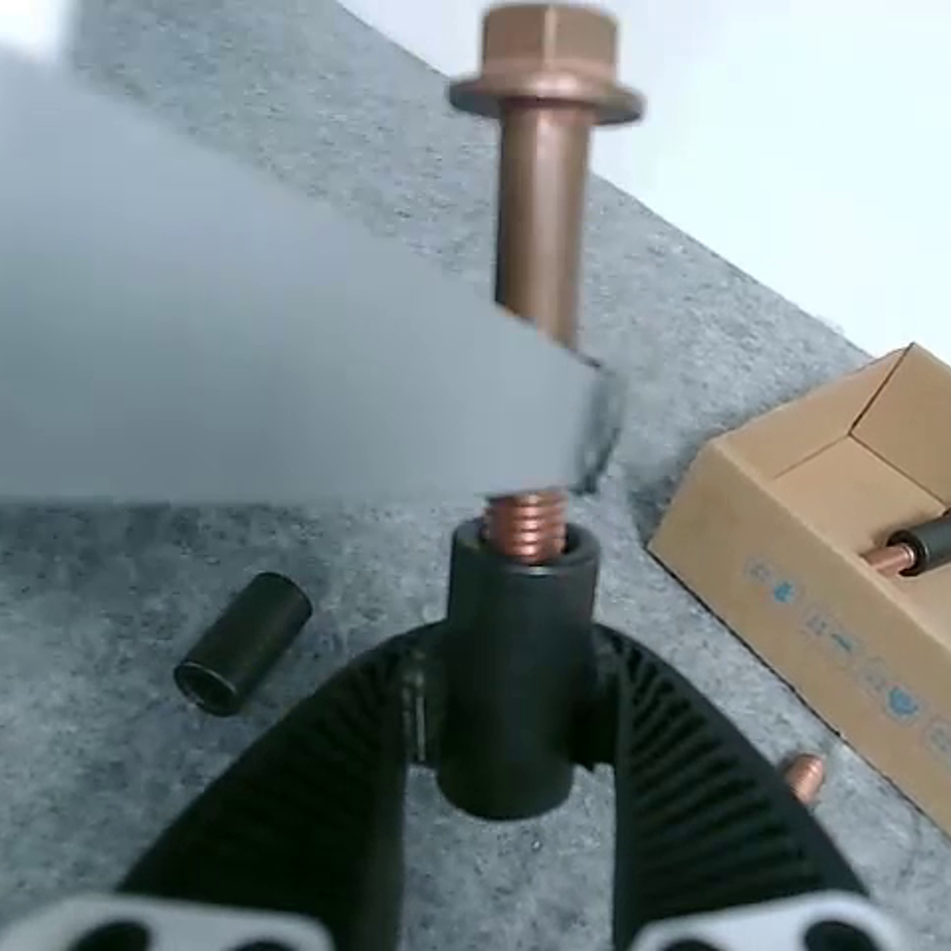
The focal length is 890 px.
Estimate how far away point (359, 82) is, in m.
0.53
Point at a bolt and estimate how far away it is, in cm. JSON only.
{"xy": [541, 189], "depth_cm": 9.4}
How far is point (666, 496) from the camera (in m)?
0.33
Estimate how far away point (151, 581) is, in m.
0.24
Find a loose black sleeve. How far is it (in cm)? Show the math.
Location: (244, 638)
Opposite edges: (196, 703), (291, 581)
Size in the image = √((291 − 196)² + (703 − 581)²) = 155 px
True size ≈ 3.7 cm
Distance = focal length × true size / size in the image = 890 × 3.7 / 155 = 21.2 cm
